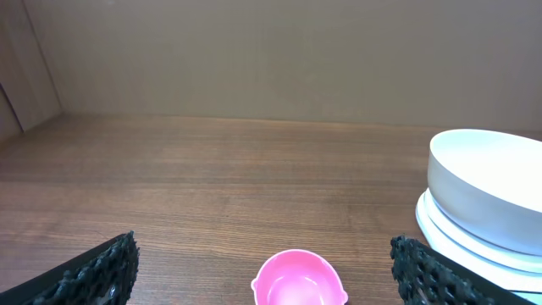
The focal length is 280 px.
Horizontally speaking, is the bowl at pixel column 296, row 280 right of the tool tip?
yep
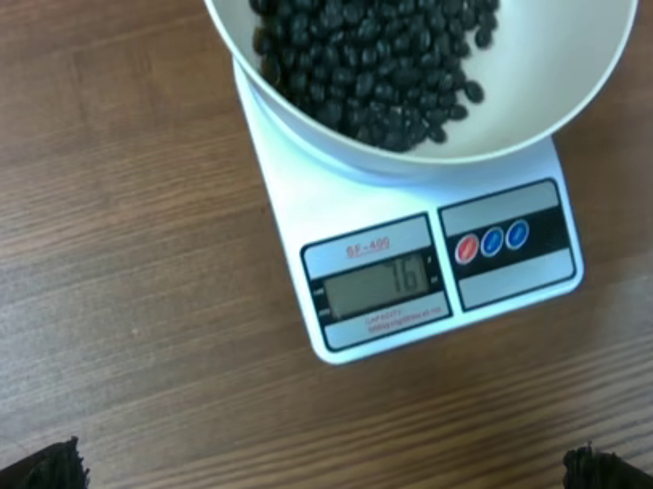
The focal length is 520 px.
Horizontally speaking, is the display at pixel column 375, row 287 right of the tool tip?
yep
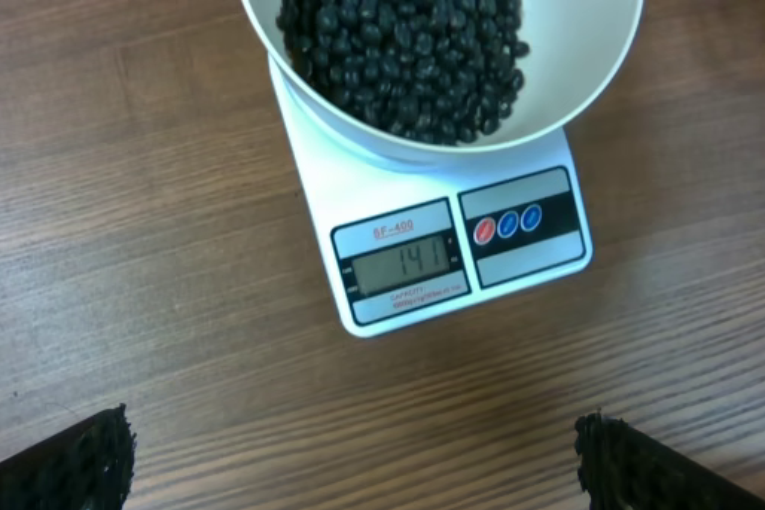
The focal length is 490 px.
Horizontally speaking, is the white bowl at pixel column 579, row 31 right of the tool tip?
yep
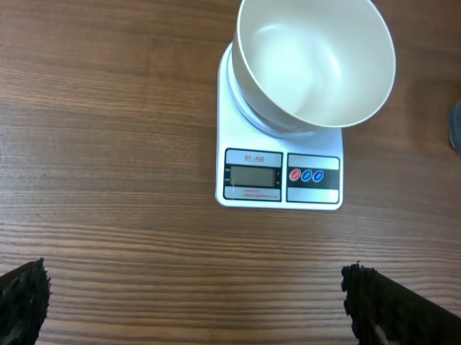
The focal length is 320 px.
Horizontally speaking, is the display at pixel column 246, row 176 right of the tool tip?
yep
